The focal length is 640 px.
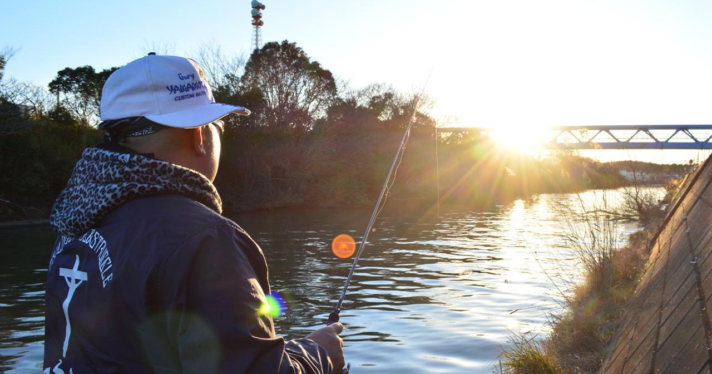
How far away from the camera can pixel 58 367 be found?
193 cm

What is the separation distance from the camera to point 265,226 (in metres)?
24.3

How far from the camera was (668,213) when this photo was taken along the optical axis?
9.19m

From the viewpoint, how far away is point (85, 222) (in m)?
1.89

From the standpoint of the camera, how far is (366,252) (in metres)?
16.5

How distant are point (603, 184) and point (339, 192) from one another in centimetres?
2989

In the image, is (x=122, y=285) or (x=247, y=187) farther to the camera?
(x=247, y=187)

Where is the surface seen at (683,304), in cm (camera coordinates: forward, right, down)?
(300, 153, 55)

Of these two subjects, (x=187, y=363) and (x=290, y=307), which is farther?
(x=290, y=307)

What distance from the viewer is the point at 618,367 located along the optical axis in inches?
146

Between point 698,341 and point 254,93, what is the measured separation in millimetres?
33985

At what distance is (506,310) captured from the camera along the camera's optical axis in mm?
9016

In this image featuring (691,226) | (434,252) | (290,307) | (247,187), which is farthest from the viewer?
(247,187)

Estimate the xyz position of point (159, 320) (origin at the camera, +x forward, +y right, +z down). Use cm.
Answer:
(173, -53, 36)

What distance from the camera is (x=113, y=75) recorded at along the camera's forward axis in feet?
6.97

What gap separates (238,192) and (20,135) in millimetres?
11397

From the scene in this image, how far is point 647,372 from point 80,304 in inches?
90.5

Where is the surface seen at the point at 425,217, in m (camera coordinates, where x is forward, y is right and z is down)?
(28.00, 3.05, 1.35)

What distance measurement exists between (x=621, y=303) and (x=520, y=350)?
2.44m

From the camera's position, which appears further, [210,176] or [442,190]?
[442,190]

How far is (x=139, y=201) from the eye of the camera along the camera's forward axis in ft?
5.97

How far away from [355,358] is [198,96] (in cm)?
537

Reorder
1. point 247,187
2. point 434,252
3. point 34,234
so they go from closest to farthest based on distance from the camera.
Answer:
point 434,252 < point 34,234 < point 247,187
